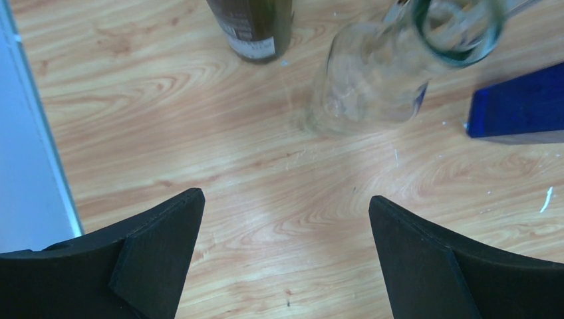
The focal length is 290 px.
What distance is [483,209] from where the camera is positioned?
13.78 inches

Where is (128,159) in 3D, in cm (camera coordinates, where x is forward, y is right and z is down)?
(34.0, -19.0, -0.4)

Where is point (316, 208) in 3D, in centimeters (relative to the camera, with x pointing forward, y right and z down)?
(34.7, 3.5, 5.5)

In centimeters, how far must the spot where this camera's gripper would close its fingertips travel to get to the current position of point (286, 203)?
19.9

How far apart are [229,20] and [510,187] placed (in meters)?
0.37

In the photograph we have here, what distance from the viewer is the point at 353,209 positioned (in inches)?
13.69

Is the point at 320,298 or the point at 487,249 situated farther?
the point at 320,298

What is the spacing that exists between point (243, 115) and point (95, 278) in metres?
0.28

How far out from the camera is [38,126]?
0.34 m

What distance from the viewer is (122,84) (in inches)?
13.22

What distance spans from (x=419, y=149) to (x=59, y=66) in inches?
17.25

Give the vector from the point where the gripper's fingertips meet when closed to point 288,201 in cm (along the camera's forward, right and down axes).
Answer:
(19.7, 0.3, 2.8)

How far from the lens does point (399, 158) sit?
1.134ft

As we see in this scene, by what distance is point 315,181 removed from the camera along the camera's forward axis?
1.133 feet

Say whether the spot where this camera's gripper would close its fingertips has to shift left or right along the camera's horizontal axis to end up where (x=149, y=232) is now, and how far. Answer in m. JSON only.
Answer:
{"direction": "left", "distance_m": 0.045}

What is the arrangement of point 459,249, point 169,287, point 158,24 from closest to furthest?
1. point 459,249
2. point 169,287
3. point 158,24

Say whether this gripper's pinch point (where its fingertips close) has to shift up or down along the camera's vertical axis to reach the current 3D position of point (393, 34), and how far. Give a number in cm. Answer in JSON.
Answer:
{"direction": "up", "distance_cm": 6.2}

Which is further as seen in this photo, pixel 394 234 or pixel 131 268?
pixel 394 234

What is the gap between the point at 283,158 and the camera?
1.126ft

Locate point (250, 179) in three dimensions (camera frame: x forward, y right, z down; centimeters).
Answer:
(34.4, -4.4, 2.1)

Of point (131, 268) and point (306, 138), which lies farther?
point (306, 138)

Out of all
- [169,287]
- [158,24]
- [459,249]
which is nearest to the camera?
[459,249]

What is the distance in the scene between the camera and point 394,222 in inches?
4.54

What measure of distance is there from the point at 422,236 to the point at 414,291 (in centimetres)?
2.1

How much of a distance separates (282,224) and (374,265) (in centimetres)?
12.5

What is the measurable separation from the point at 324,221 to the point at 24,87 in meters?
0.39

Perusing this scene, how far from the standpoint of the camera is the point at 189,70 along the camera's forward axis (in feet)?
1.10
